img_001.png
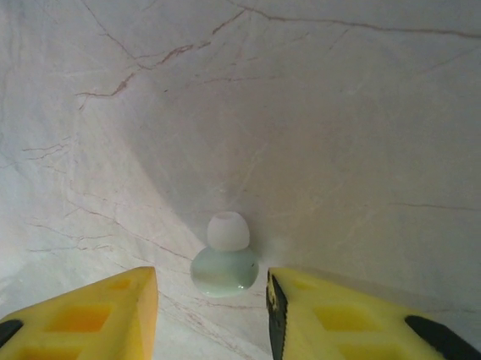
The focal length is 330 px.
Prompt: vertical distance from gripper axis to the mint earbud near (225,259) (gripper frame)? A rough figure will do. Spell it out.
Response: Up seven millimetres.

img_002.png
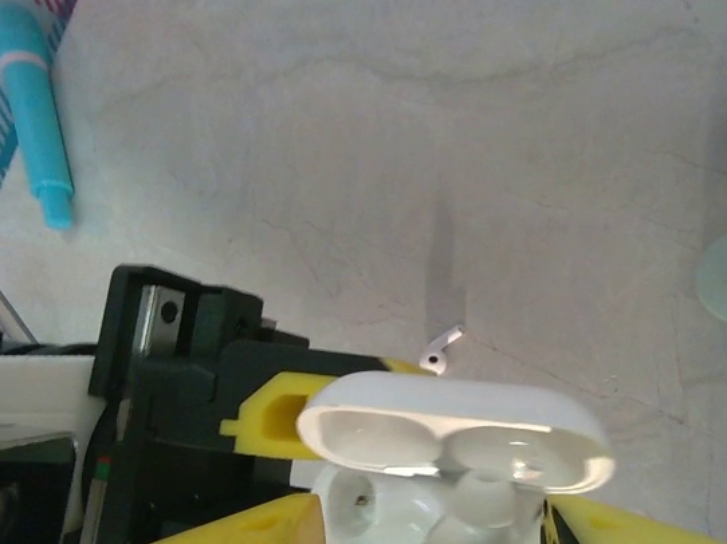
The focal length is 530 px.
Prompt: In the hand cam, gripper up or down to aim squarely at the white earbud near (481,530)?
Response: Down.

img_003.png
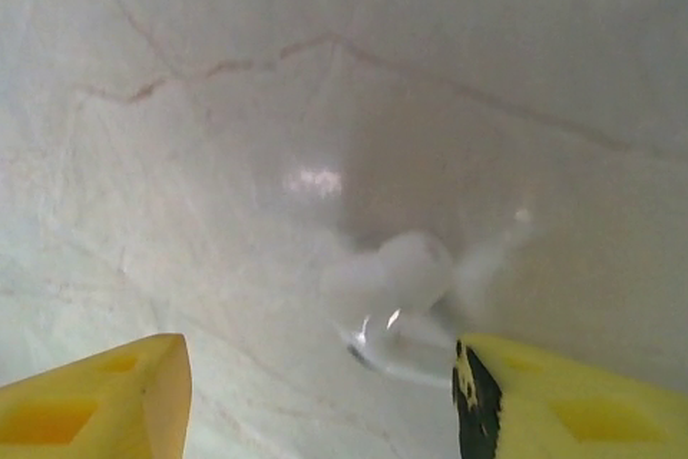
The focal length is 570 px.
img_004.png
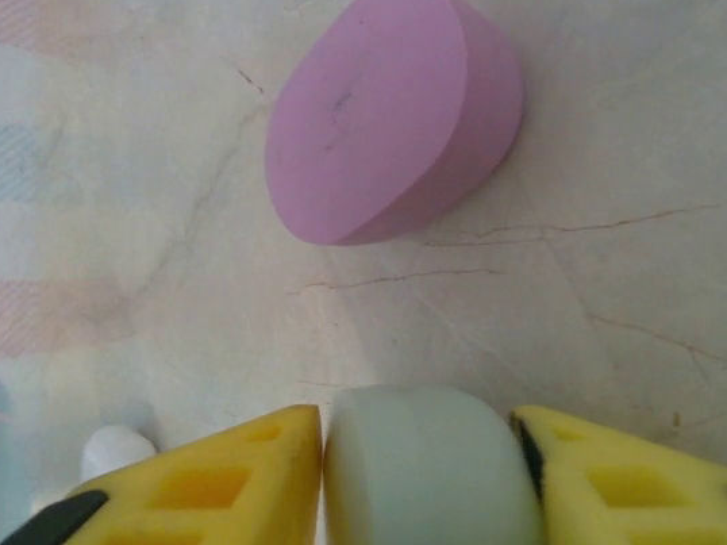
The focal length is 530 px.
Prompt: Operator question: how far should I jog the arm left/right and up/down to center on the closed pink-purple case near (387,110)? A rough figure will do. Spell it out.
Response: Left five millimetres / up fifty millimetres.

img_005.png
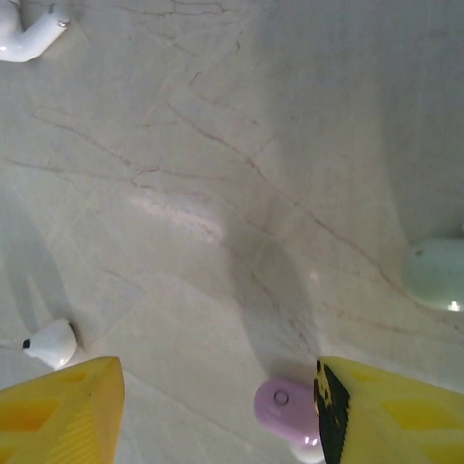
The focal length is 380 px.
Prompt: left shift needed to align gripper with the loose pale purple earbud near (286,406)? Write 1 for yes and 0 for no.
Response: 0

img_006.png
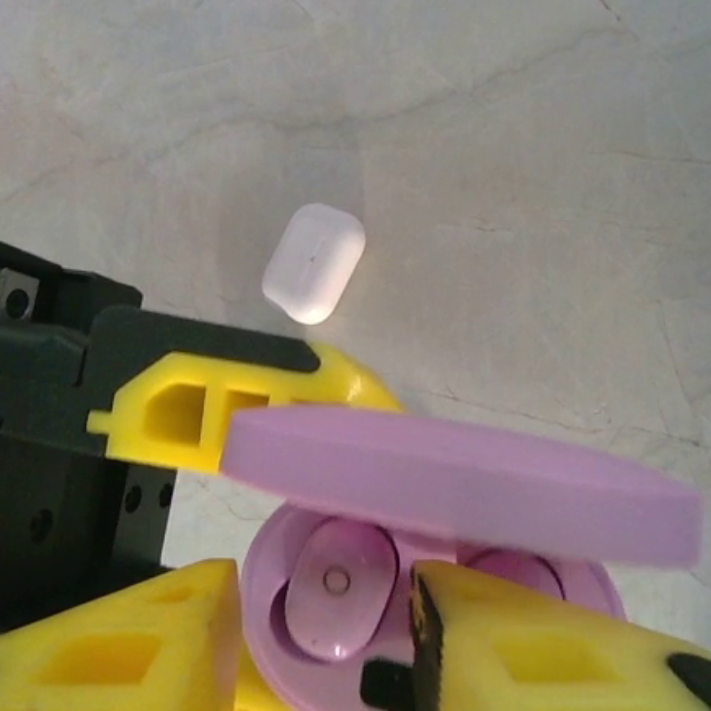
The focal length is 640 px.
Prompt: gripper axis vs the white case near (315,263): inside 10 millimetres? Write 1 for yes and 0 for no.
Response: 0

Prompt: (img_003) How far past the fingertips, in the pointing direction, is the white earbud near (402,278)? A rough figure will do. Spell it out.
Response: Fourteen millimetres.

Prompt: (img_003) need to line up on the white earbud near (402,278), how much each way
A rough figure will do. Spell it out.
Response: Right fifteen millimetres / up seven millimetres.

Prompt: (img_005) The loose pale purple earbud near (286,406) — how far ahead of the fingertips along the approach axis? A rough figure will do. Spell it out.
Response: Ten millimetres.

